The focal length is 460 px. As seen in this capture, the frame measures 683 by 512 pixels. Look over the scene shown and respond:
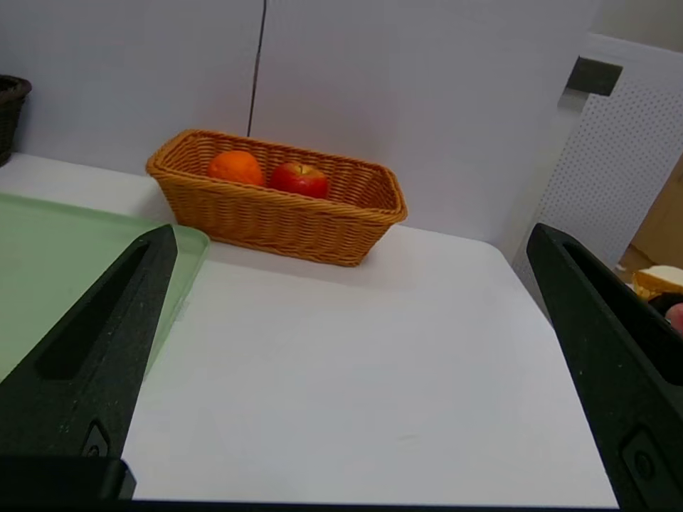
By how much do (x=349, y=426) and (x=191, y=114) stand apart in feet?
1.567

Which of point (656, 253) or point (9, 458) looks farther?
point (656, 253)

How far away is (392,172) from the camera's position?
2.066 feet

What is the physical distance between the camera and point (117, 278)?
97mm

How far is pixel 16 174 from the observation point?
57.8 cm

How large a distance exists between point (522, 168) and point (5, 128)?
70.6 cm

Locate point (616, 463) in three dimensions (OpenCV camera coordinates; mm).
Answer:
(52, 39, 91)

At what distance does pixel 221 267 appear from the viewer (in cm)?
49.5

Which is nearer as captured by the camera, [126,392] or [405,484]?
[126,392]

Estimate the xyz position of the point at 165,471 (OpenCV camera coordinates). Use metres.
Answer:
(-0.106, 0.130, 0.270)

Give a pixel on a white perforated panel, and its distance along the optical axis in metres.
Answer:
[627,148], 1.372 metres

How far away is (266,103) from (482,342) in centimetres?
40.4

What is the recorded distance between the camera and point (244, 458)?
0.960 ft

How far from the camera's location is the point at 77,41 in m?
0.575

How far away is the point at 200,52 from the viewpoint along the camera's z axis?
1.915 feet

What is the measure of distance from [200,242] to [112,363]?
1.488 feet

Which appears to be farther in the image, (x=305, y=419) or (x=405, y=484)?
(x=305, y=419)

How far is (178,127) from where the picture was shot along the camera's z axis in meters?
0.632
